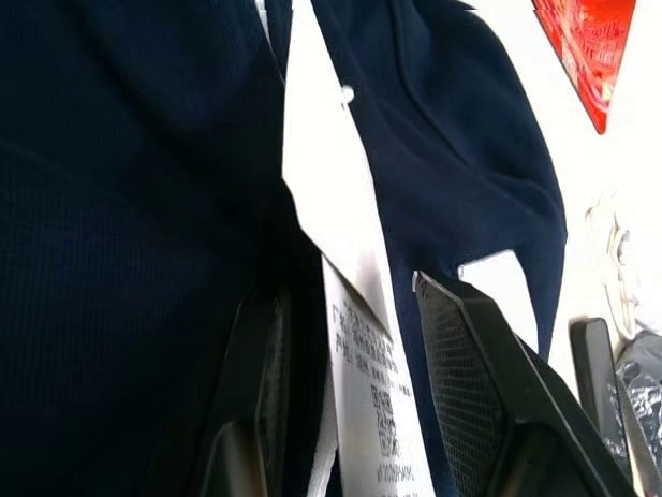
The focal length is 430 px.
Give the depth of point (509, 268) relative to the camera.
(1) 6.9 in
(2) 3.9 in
(1) 6.9 in
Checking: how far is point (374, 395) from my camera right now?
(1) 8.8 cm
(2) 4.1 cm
(1) 8.8 cm
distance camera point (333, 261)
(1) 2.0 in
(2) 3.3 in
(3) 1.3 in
(2) 3.3 in
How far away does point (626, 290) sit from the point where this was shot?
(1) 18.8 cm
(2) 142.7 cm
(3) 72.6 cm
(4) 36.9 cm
(4) 36.9 cm
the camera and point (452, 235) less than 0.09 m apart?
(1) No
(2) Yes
(1) No
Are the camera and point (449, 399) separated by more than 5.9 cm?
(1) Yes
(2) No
(1) Yes
